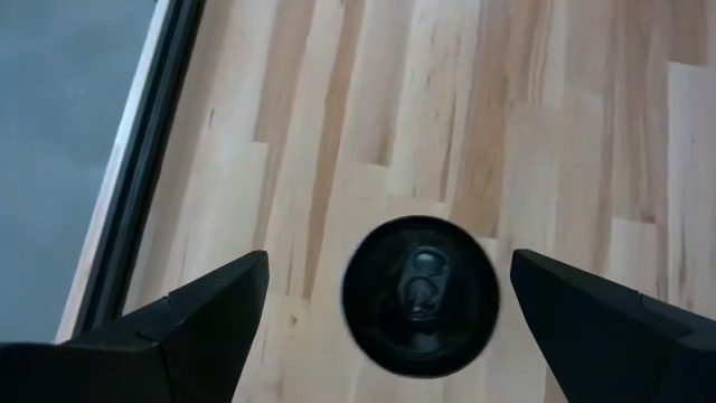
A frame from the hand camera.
1. how far in front of the tool tip is the upright can seen at [420, 296], along the approach
[cm] Format: JSON
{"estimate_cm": 0.5}
2. left/right + up/down from the gripper's centerline to the upright can seen at [420, 296]
[cm] Format: JSON Count right and down as positive.
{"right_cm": 1.0, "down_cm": 1.3}
